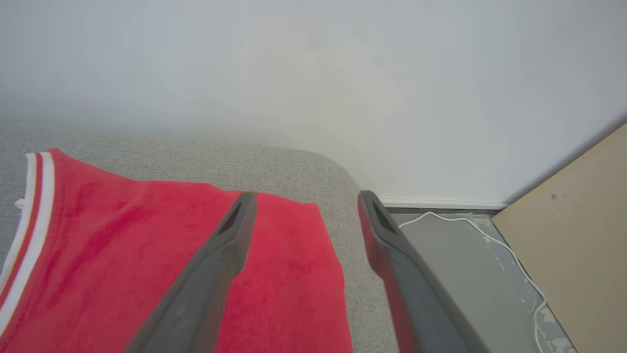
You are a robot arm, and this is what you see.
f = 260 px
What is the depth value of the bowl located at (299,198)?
No bowl in view
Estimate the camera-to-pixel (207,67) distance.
35.2 centimeters
